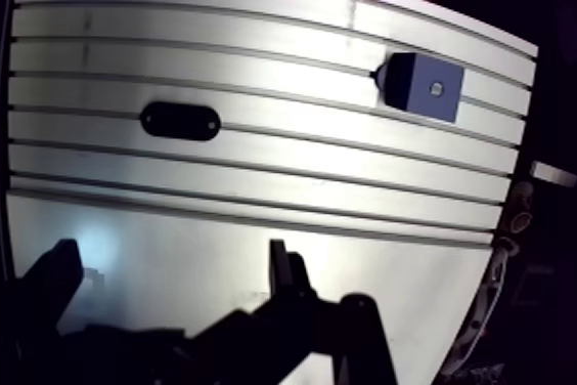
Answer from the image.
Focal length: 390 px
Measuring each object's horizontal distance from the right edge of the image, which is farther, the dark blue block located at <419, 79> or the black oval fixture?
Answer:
the black oval fixture
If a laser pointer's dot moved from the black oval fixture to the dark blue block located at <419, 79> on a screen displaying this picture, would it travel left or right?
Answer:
right
